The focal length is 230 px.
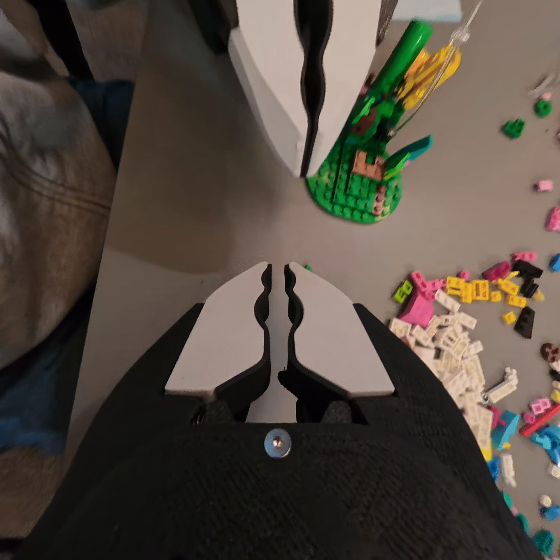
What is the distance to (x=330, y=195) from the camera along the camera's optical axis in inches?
6.99

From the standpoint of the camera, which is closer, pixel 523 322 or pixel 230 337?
pixel 230 337

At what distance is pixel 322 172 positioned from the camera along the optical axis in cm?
17.8

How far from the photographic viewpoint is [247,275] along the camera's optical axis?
114 mm

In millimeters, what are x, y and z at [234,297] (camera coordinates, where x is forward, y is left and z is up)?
(99, 19, -7)

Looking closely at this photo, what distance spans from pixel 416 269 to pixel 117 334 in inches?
8.80

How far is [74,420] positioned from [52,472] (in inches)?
38.18

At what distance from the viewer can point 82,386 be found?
0.15 m

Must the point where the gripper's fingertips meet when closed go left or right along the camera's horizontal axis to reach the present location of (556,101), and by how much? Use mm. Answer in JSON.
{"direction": "right", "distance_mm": 270}

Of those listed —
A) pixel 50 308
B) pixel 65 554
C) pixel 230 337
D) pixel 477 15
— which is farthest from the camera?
pixel 477 15

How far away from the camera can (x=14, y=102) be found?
0.433 ft

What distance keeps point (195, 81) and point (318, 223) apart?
136 mm

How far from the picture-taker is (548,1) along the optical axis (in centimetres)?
23.6

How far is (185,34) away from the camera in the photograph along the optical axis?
17.1 cm

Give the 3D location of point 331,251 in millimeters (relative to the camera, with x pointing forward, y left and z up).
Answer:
(180, -39, 22)

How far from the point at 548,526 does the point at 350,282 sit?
10.42 inches

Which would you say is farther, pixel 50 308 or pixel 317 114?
pixel 50 308

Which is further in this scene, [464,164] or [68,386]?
[68,386]

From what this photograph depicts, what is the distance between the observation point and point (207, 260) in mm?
164

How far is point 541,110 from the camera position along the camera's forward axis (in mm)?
220

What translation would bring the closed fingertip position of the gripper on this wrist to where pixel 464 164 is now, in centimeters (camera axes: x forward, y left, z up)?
(6.1, -16.2, 9.3)

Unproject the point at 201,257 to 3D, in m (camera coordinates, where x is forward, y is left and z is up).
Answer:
(0.163, 0.054, 0.015)

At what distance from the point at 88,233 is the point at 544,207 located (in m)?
0.41

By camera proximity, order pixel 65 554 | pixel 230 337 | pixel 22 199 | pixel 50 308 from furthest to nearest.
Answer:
pixel 50 308
pixel 22 199
pixel 230 337
pixel 65 554

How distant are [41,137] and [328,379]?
0.789ft

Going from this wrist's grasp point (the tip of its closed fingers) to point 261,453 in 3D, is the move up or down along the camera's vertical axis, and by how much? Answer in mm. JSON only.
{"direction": "down", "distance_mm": 44}

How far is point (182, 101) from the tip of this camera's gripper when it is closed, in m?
0.14
